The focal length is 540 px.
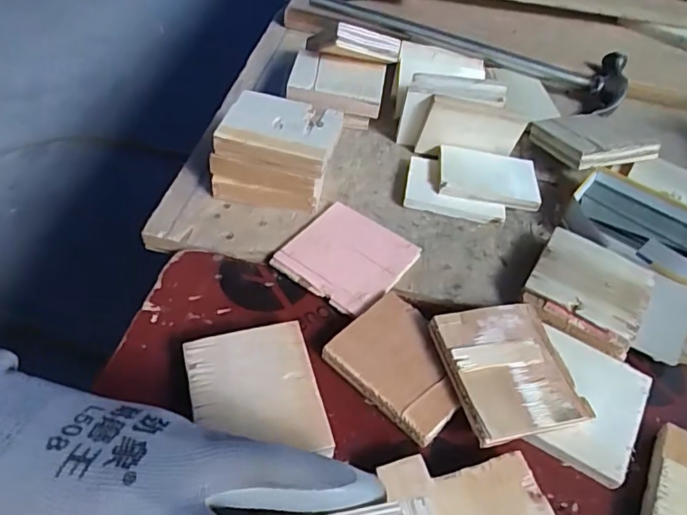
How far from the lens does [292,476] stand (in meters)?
0.226

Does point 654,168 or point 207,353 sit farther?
point 654,168

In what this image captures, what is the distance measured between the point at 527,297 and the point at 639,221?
0.162 m

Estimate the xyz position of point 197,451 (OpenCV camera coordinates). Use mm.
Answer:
(-60, 79, 223)

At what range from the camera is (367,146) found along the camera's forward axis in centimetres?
53.9

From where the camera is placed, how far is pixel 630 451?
1.141 ft

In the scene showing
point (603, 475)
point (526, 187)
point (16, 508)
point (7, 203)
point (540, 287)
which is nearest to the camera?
point (16, 508)

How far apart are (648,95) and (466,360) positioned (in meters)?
0.440

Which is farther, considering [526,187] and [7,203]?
[7,203]

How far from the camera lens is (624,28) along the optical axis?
688 millimetres

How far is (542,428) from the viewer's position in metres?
0.336

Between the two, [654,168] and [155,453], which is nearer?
[155,453]

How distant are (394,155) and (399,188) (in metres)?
0.048

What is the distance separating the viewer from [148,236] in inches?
17.28

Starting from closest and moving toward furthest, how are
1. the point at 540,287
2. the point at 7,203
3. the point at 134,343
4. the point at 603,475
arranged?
1. the point at 603,475
2. the point at 134,343
3. the point at 540,287
4. the point at 7,203

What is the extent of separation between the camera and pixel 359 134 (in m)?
0.548

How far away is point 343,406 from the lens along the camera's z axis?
366mm

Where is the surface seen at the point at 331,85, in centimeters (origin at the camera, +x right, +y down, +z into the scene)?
(-1.2, -16.6, 52.4)

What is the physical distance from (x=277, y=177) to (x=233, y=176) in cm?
3.9

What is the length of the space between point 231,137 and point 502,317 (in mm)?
248

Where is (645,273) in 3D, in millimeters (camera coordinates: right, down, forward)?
(241, 12, 433)

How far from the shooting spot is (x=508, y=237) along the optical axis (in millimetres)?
475

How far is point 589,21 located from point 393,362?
0.563m
